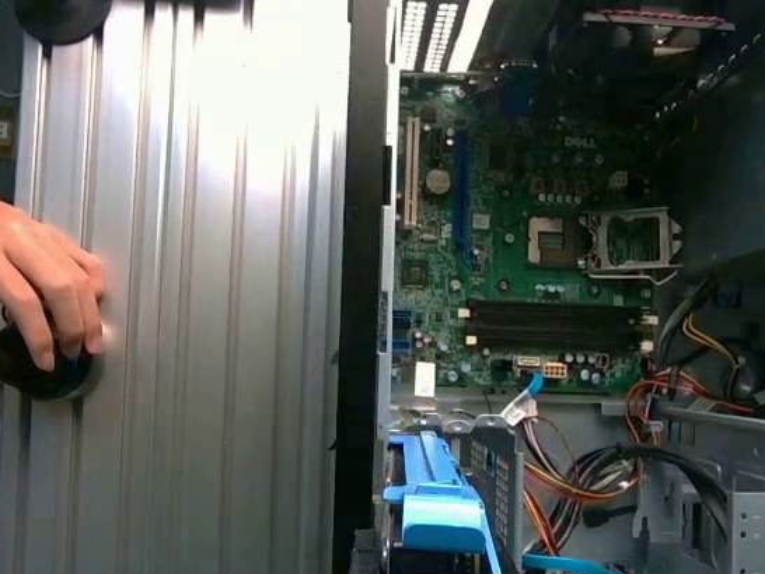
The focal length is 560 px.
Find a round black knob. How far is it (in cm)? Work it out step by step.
Position in the image: (53, 21)
Edges: (20, 22), (102, 22)
Span in pixels = 102 - 20 = 82 px
Actual span ≈ 6.2 cm
Depth = focal length × actual span / span in pixels = 560 × 6.2 / 82 = 42.3 cm
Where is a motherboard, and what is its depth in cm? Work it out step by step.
Position in the image: (534, 234)
Edges: (531, 373), (540, 115)
Span in pixels = √((540 - 531)² + (373 - 115)²) = 258 px
Actual span ≈ 20.8 cm
Depth = focal length × actual span / span in pixels = 560 × 20.8 / 258 = 45.1 cm
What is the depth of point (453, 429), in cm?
29.6
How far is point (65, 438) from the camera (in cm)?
43.5
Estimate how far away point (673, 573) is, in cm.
41.0
